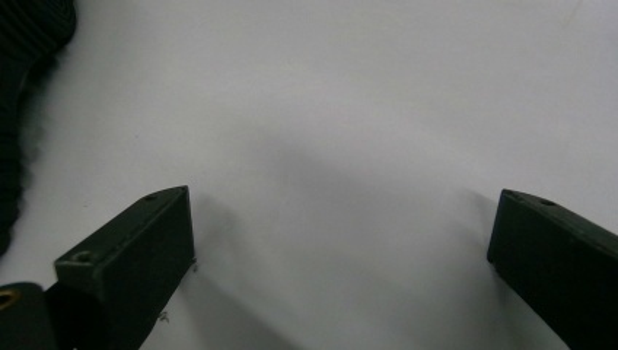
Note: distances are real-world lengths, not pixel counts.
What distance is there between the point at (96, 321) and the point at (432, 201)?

Roughly 11.3 cm in a straight line.

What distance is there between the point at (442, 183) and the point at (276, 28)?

Roughly 11.0 cm in a straight line.

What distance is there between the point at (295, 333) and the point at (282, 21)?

Roughly 14.5 cm in a straight line.

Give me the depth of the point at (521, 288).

Roughly 8.2 cm.

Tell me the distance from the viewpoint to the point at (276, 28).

Its depth is about 16.0 cm.

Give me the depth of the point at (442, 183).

12.8 cm, roughly.

